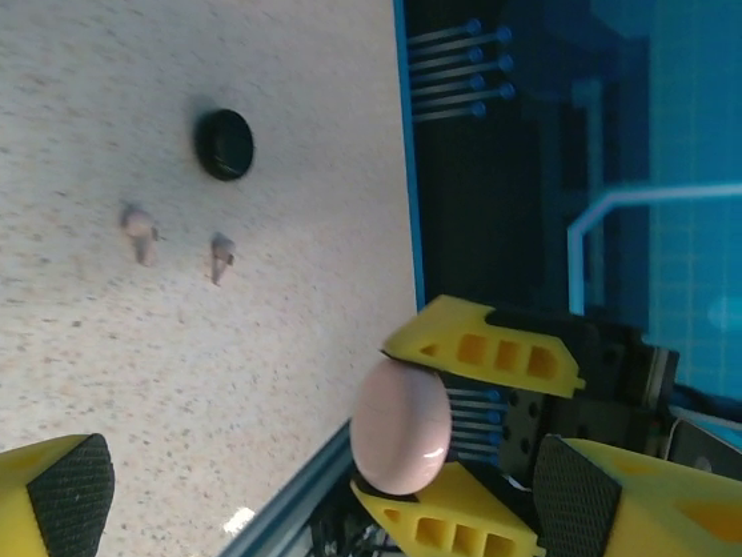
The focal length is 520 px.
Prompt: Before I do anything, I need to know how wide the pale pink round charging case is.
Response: About 37 mm.

